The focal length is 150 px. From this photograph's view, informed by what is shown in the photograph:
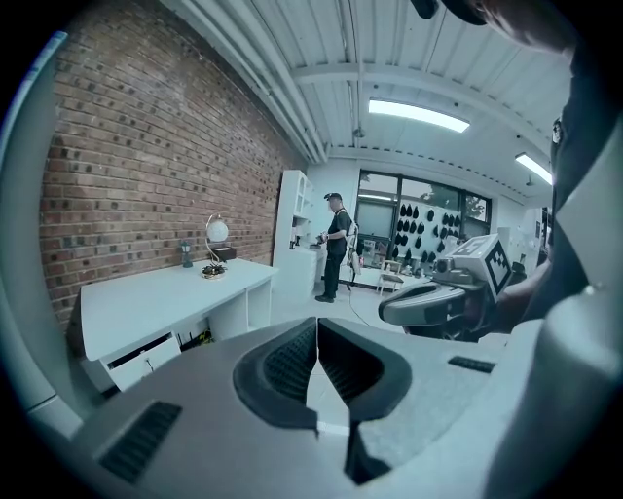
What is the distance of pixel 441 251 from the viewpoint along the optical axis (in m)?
2.79

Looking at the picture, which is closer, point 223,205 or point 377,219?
point 223,205

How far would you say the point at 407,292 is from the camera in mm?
194

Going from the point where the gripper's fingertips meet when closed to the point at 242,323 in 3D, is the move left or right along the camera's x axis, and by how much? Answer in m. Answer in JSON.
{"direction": "left", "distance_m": 0.517}

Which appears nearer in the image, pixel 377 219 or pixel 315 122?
pixel 315 122

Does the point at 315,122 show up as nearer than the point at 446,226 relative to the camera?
Yes

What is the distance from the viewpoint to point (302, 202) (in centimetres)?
224.8

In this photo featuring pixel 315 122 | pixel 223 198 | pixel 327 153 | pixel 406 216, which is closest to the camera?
pixel 223 198

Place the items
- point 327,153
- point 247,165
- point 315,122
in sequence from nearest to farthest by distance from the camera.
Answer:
point 247,165 → point 315,122 → point 327,153

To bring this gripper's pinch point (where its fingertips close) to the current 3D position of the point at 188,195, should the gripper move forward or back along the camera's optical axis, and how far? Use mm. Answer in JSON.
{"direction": "forward", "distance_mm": 740}

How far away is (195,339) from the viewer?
0.93 meters

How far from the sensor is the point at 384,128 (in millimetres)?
1837

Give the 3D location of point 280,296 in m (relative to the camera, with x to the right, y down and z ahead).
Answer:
(-0.498, 0.742, 2.130)

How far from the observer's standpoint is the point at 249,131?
1229 millimetres

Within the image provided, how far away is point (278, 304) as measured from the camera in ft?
6.22

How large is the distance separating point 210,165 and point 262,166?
2.446ft

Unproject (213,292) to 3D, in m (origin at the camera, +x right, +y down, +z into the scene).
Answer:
(-0.513, 0.231, 0.651)

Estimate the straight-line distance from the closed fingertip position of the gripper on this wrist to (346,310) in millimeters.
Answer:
2120

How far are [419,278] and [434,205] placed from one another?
5.583 ft

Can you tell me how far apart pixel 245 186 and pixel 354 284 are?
8.871 ft

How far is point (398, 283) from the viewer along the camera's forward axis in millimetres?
2596

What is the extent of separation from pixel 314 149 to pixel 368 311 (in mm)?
2841

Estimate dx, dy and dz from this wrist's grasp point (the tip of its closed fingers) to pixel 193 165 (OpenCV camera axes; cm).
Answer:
(-89.3, -66.1, 70.4)

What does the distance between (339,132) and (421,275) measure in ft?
10.88

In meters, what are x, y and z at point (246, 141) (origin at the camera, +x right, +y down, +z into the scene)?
(-0.691, -1.095, 1.245)

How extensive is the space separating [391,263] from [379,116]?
8.690 ft

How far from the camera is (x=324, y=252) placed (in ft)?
9.87
